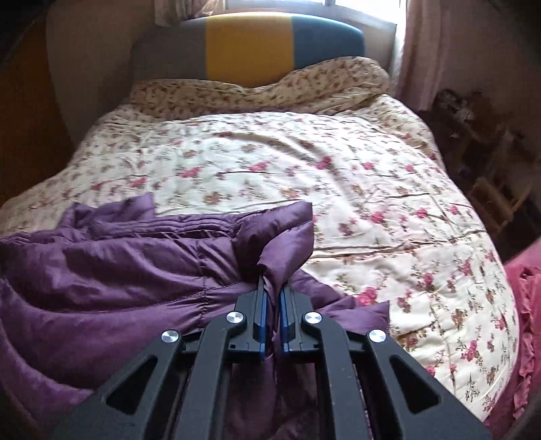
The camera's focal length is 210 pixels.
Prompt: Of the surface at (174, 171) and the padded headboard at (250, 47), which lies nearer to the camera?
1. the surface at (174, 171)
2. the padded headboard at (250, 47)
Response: 1.

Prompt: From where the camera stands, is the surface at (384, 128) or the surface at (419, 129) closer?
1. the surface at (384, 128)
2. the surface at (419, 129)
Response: 2.

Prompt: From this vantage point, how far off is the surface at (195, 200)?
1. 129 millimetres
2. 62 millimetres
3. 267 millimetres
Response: 3.

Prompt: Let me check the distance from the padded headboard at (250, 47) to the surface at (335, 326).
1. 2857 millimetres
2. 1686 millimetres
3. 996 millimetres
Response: 3.

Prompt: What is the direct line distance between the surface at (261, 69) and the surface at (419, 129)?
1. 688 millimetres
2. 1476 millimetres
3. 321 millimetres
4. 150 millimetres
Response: 1.

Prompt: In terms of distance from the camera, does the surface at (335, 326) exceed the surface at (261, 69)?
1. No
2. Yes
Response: 1.

